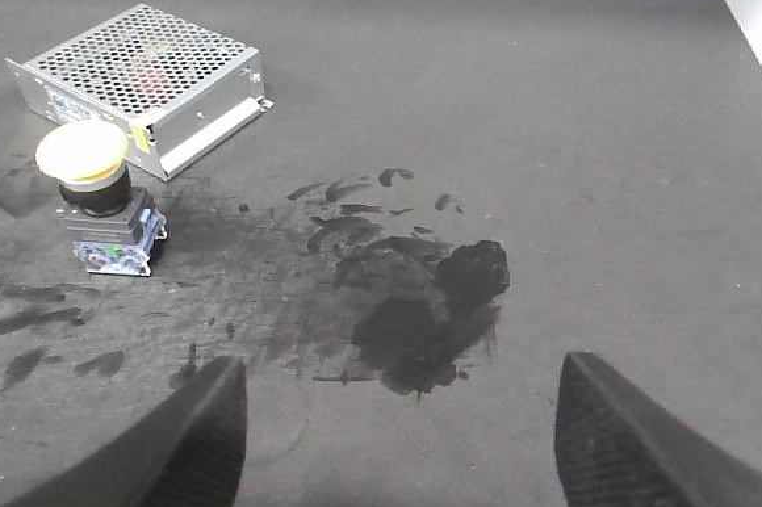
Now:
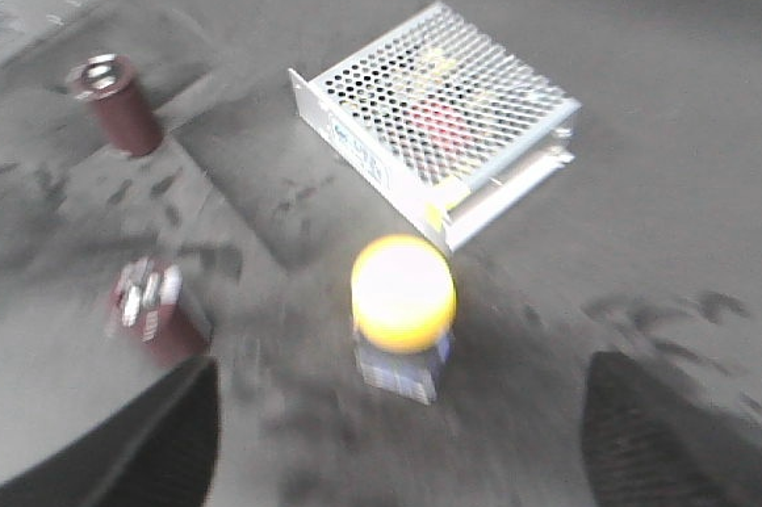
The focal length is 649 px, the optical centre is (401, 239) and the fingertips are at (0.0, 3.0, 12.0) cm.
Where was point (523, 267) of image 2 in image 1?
[235, 178]
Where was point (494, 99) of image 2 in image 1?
[190, 56]
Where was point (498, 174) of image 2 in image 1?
[196, 103]
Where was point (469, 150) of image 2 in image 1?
[168, 89]
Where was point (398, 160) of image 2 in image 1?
[105, 103]
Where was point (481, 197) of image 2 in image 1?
[189, 127]
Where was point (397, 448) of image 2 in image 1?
[120, 313]
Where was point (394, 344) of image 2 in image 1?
[83, 182]
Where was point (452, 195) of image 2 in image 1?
[152, 117]
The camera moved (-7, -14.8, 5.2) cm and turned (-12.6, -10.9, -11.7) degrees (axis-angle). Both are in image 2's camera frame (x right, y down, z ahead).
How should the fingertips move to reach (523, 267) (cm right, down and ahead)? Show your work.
Same point in image 1: (235, 178)
Lens distortion: small
Corrected for the turn = (235, 178) rotated by (12.6, 10.9, 11.7) degrees = (387, 12)
Shift in y = 12 − 267 = -255 px
Pixels from centre = 12 − 239 = -227 px
Depth = (focal length × move down − pixels from centre × move ahead) ÷ shift = (649 × (-14.8) − (-227) × 5.2) ÷ (-255) = (-9605.2 − (-1180.4)) ÷ (-255) = -8424.8 ÷ (-255) = 33.0 cm
Right of the camera = (x − centre x) × depth ÷ focal length = (523 − 401) × 33.0 ÷ 649 = 6.2 cm
Down from the camera = (y − centre y) × depth ÷ focal length = (267 − 239) × 33.0 ÷ 649 = 1.4 cm
Offset = (right, down, depth) − fingertips = (6.2, 1.4, 33.0) − (0.0, 3.0, 12.0) = (6.2, -1.6, 21.0) cm
Is that point where the fingertips would close? no
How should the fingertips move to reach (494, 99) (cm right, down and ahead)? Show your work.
Same point in image 1: (190, 56)
Lens distortion: small
Corrected for the turn = (190, 56) rotated by (12.6, 10.9, 11.7) degrees = (364, -130)
Shift in y = -130 − 99 = -229 px
Pixels from centre = -130 − 239 = -369 px
Depth = (focal length × move down − pixels from centre × move ahead) ÷ shift = (649 × (-14.8) − (-369) × 5.2) ÷ (-229) = (-9605.2 − (-1918.8)) ÷ (-229) = -7686.4 ÷ (-229) = 33.6 cm
Right of the camera = (x − centre x) × depth ÷ focal length = (494 − 401) × 33.6 ÷ 649 = 4.8 cm
Down from the camera = (y − centre y) × depth ÷ focal length = (99 − 239) × 33.6 ÷ 649 = -7.2 cm
Offset = (right, down, depth) − fingertips = (4.8, -7.2, 33.6) − (0.0, 3.0, 12.0) = (4.8, -10.2, 21.6) cm
Is that point where the fingertips would close? no
